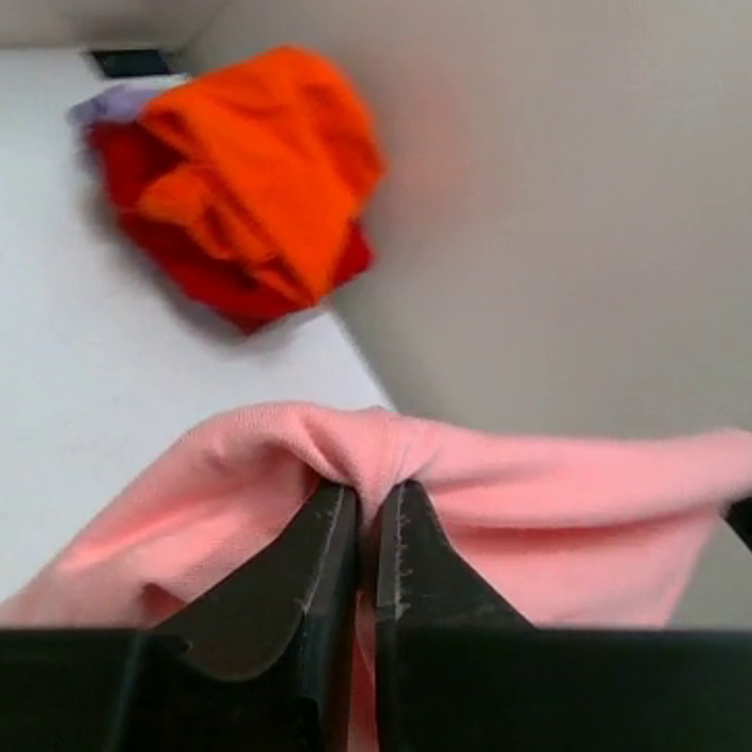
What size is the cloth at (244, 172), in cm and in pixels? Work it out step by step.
Physical size ≈ 21.8 cm
Opposite edges: (206, 74), (299, 309)
Size in the image = √((299 - 206)² + (309 - 74)²) = 253 px
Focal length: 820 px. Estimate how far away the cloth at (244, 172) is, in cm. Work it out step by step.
Distance = focal length × physical size / size in the image = 820 × 21.8 / 253 = 70.7 cm
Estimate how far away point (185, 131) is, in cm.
66.1
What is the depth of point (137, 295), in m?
0.700
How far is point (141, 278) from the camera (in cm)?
71.2
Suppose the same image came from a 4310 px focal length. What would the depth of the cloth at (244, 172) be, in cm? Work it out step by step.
Distance = focal length × physical size / size in the image = 4310 × 21.8 / 253 = 371.4 cm
